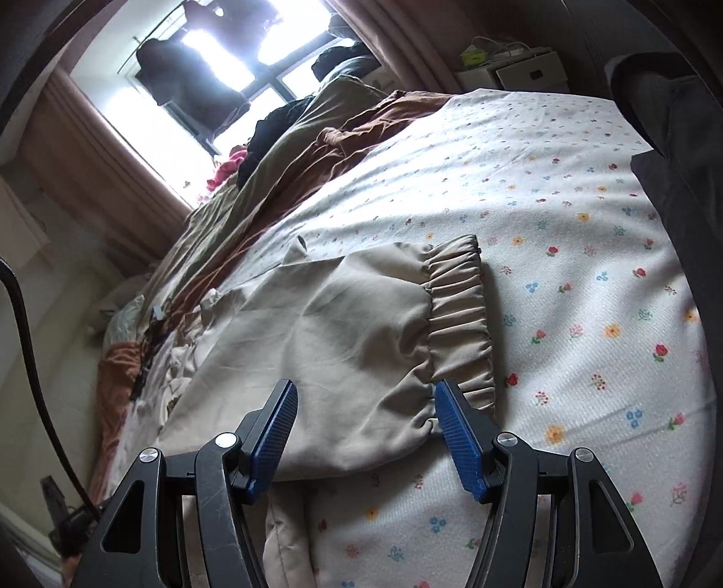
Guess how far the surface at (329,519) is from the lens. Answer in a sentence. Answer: The z-distance from the camera to the surface at (329,519) is 10.5cm.
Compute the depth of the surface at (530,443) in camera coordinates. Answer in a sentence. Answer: Looking through the camera, the surface at (530,443) is about 8.1cm away.
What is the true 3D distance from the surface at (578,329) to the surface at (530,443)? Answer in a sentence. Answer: The segment joining the surface at (578,329) and the surface at (530,443) has a length of 5.3cm.
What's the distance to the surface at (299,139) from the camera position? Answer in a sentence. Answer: The surface at (299,139) is at a depth of 73.9cm.
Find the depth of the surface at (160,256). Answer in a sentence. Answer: The surface at (160,256) sits 135.2cm from the camera.
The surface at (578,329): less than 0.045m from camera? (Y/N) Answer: N.
